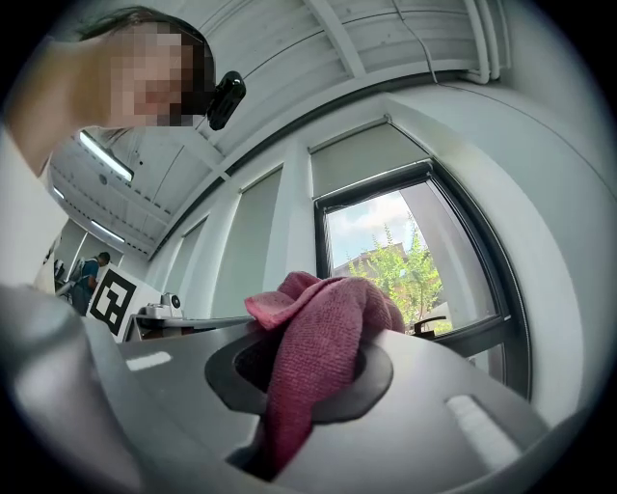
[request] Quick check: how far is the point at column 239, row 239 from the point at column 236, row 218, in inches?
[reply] Straight line: 12.8 inches.
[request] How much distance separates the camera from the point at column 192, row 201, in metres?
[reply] 1.778 metres, roughly.
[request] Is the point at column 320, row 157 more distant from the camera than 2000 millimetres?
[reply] No.
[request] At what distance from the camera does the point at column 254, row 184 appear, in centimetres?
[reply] Estimated at 150.0 centimetres.
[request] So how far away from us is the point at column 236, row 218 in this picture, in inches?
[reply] It's roughly 53.4 inches from the lens.
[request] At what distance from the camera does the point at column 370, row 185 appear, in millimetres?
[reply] Roughly 751 millimetres from the viewpoint.
